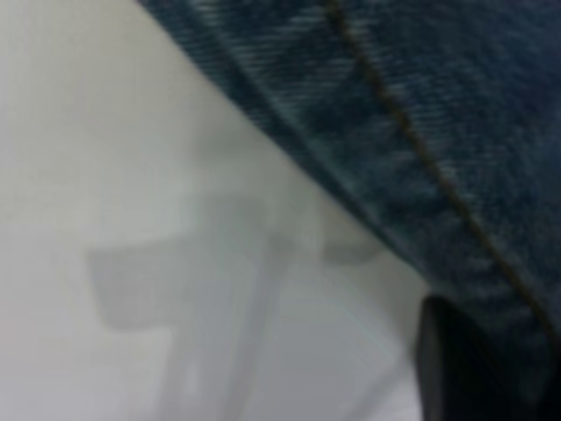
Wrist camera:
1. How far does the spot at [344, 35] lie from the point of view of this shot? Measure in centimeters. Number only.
12.3
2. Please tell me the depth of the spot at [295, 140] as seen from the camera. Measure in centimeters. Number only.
12.9
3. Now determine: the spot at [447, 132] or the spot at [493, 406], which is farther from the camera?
spot at [447, 132]
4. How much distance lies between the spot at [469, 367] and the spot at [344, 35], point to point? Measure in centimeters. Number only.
7.6
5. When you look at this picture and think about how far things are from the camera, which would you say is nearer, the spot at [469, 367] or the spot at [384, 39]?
spot at [469, 367]
